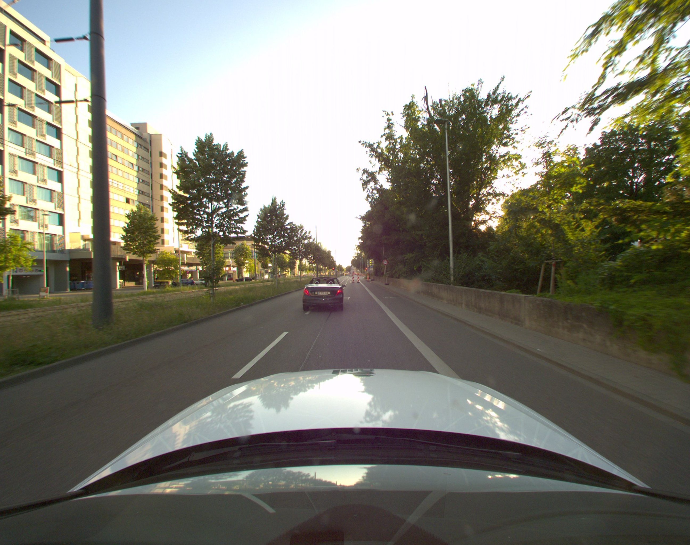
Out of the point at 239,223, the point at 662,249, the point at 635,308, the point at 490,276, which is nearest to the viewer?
the point at 635,308

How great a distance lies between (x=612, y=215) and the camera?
234 inches

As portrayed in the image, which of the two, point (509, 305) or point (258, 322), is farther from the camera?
point (258, 322)

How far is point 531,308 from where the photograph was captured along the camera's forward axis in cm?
614

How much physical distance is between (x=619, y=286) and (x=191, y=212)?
14.5 metres

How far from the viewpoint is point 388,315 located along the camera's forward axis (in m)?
9.29

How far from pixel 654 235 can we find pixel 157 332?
11.5 m

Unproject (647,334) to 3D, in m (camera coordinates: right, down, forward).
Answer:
(4.30, 0.90, 3.73)

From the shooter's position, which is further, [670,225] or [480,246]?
[480,246]

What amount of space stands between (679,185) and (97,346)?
11722mm

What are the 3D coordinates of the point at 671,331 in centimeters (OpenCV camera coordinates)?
(420, 79, 337)

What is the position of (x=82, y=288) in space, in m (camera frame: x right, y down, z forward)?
(-39.44, 2.49, 38.15)

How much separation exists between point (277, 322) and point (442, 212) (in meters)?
11.0

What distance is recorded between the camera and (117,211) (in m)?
56.9

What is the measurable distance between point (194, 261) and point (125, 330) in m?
62.5

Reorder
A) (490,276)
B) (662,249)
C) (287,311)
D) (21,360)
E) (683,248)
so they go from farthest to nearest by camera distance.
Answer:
(490,276) > (287,311) > (662,249) > (683,248) > (21,360)

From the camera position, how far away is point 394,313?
9622 mm

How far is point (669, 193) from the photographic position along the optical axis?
5.13 metres

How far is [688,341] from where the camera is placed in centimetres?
322

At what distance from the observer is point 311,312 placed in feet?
33.5

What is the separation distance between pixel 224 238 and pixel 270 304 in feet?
12.5

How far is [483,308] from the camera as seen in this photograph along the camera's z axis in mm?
8344
